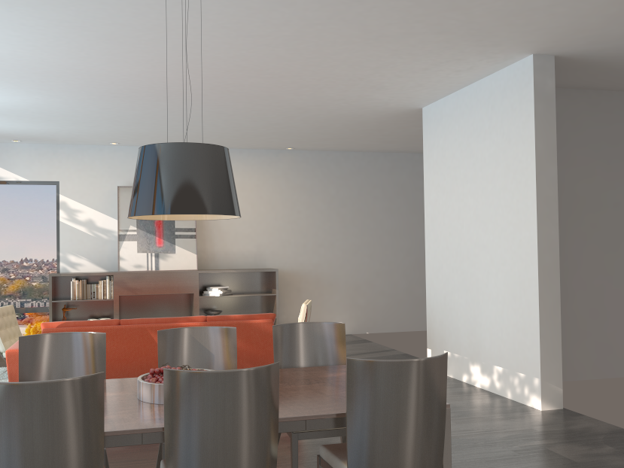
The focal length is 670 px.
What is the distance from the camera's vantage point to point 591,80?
6.98m

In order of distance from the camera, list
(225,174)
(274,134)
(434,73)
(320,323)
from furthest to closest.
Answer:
(274,134), (434,73), (320,323), (225,174)

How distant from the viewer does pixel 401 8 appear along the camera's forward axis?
15.7ft

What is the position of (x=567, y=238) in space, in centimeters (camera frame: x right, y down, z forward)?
(274, 4, 723)

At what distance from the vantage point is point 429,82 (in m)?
6.90

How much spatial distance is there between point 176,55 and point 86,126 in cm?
356

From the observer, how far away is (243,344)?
6.10 meters

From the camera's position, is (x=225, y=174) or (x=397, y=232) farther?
(x=397, y=232)

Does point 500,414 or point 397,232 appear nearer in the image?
point 500,414

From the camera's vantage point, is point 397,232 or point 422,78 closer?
point 422,78

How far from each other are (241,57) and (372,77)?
4.70ft

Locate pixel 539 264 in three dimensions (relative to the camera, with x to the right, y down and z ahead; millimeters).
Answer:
(2001, 269, 5928)

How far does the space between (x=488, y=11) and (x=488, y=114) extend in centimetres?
191

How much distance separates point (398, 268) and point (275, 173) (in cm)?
275

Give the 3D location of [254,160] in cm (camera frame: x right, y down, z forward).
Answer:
(-95, -122, 1110)

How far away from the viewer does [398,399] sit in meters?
2.79

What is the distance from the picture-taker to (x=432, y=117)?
788 centimetres

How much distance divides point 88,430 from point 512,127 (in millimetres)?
4976

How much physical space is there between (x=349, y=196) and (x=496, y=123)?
5131 mm

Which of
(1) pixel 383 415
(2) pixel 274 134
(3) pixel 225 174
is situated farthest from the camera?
(2) pixel 274 134

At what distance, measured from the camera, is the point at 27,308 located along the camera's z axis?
10.1 meters

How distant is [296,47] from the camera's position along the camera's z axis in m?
5.62

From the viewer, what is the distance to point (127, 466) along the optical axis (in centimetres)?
443
